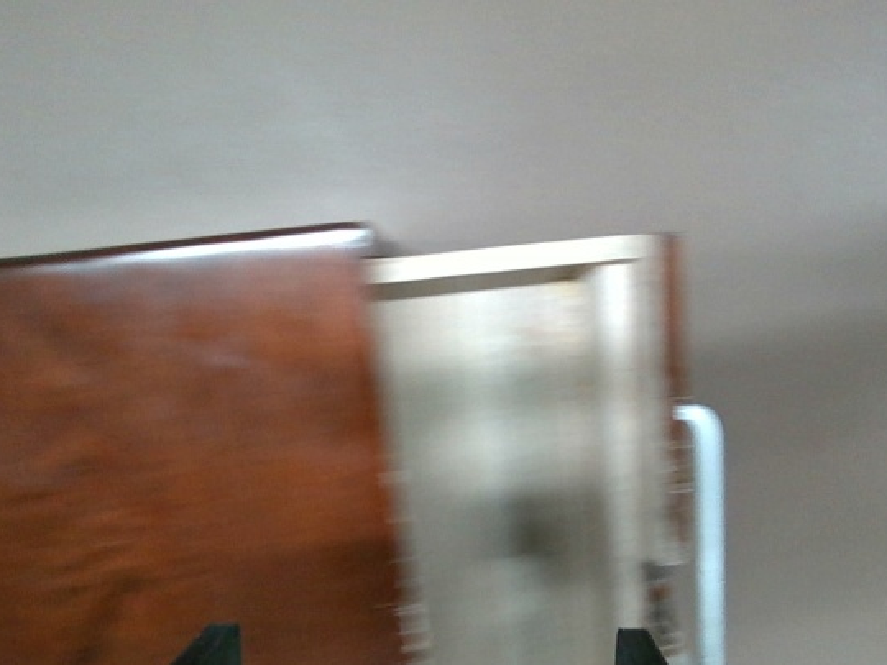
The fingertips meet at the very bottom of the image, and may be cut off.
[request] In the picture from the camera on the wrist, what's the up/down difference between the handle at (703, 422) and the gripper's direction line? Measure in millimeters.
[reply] 39mm up
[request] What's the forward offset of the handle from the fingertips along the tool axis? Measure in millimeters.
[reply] approx. 152mm
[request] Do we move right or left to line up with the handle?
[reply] right
